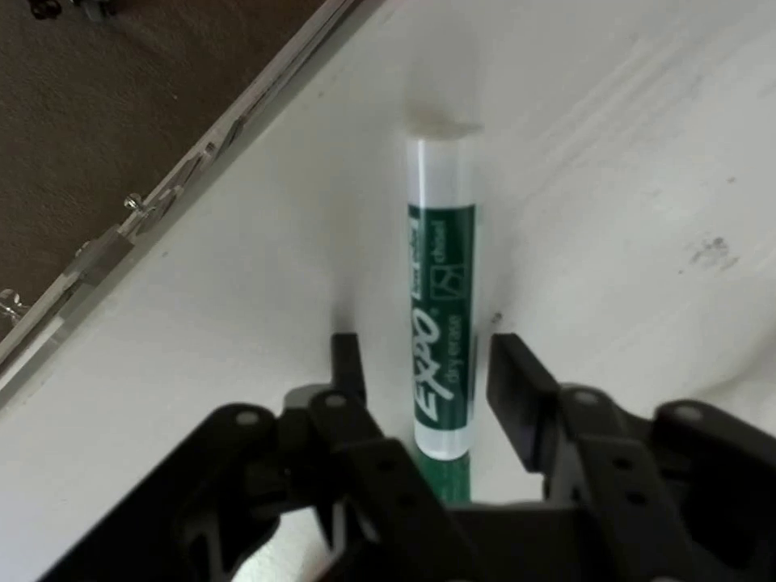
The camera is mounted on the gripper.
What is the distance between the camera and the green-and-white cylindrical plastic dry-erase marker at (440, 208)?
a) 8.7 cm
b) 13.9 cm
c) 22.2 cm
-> b
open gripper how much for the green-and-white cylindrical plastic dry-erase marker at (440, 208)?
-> 1.6 cm
